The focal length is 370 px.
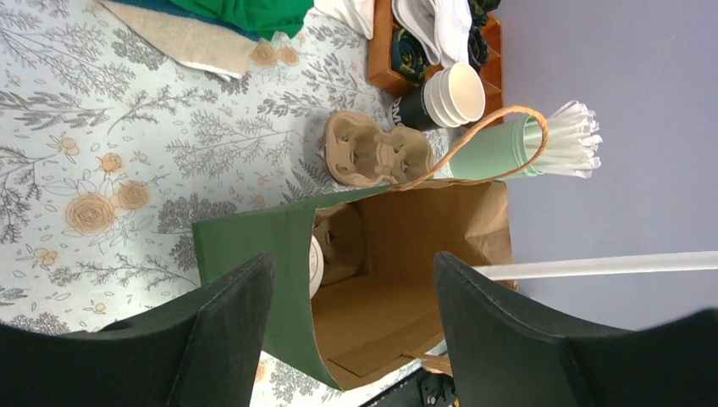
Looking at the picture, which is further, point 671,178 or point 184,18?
point 671,178

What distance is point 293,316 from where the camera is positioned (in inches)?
8.98

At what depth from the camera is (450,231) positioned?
1.248 feet

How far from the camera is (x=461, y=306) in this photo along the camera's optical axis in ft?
0.363

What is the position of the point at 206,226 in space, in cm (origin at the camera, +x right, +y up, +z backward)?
(-15.8, -2.0, -37.0)

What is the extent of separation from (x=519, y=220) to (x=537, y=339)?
0.873 meters

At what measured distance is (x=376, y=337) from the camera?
28.6 cm

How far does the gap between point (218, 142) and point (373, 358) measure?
327mm

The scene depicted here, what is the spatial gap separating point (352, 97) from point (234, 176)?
0.241m

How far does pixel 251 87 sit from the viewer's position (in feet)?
1.577

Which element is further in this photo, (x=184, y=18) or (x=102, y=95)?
(x=184, y=18)

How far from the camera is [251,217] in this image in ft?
0.903

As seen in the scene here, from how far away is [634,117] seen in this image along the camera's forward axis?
2.182ft

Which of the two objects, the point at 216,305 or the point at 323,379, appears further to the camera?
the point at 323,379

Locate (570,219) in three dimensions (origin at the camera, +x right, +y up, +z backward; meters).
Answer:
(0.451, -0.025, -0.779)

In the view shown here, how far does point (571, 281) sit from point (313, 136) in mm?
657

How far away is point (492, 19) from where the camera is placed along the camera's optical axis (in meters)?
0.811

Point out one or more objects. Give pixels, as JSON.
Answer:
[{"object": "straw", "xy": [593, 264]}]
